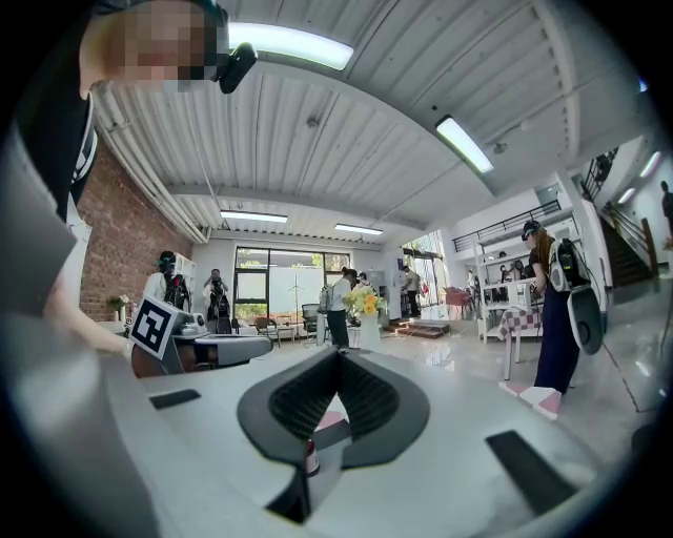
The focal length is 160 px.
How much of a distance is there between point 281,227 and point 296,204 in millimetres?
1509

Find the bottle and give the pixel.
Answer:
(312, 457)

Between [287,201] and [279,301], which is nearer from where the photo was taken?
[287,201]

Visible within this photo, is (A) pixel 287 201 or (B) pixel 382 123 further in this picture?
(A) pixel 287 201

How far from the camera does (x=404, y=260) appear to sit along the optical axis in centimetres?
535.6

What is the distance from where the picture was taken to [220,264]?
3627mm

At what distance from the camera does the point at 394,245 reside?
4826mm

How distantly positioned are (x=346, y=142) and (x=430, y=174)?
1.534 m

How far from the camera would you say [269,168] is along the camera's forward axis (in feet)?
6.663

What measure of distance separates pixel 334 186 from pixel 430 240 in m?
4.601

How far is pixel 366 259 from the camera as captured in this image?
503.4 cm

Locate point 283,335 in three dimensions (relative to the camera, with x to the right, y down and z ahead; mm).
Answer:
(-1361, 1808, 3722)

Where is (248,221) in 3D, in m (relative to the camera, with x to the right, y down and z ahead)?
(-2.139, -1.057, 3.489)

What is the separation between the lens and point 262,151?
67.76 inches

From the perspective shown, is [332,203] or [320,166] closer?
[320,166]

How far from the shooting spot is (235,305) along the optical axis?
12.394 feet

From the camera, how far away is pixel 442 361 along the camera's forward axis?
1.884 metres

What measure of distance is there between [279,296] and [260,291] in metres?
0.547
